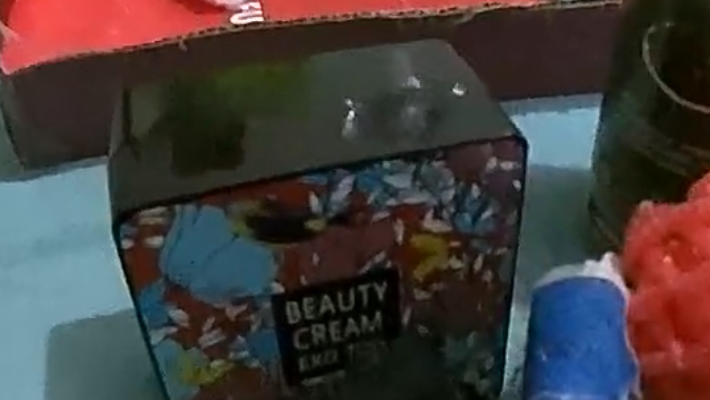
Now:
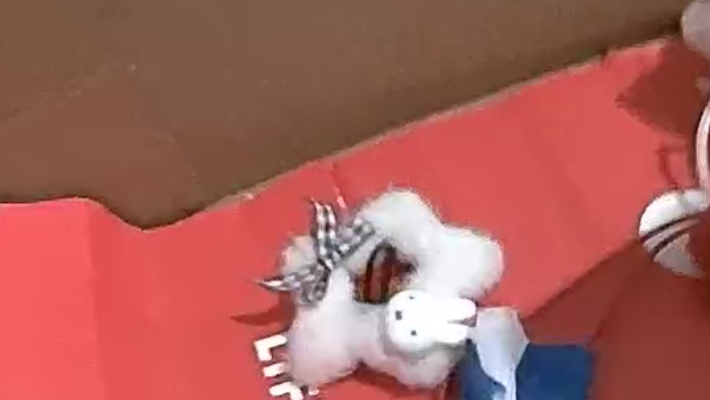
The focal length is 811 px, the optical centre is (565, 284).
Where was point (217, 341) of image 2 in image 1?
out of view
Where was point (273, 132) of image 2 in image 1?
out of view
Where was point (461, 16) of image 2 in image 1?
out of view
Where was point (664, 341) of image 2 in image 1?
out of view
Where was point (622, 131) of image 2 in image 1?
out of view
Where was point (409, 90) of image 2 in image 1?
out of view
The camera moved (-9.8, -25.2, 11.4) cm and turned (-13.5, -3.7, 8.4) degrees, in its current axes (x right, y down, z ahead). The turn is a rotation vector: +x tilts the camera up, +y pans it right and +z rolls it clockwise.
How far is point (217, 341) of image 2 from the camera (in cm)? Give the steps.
Match in image 1: out of view, so can't triangulate
Estimated depth ≈ 21.1 cm
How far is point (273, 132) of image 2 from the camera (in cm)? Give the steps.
Match in image 1: out of view, so can't triangulate
Estimated depth ≈ 23.1 cm
